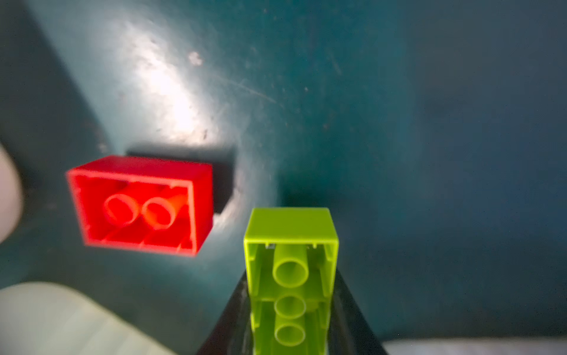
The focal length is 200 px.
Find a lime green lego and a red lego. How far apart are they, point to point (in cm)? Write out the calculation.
Lime green lego: at (290, 239), depth ≈ 6.9 cm
Red lego: at (142, 201), depth ≈ 8.4 cm
Gap across the image ≈ 6.3 cm
Depth gap = 8.4 - 6.9 = 1.5 cm
Distance = √(gap across the image² + depth gap²) = √(6.3² + 1.5²) = 6.5 cm
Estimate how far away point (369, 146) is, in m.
0.092
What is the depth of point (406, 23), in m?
0.078
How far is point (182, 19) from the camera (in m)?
0.081
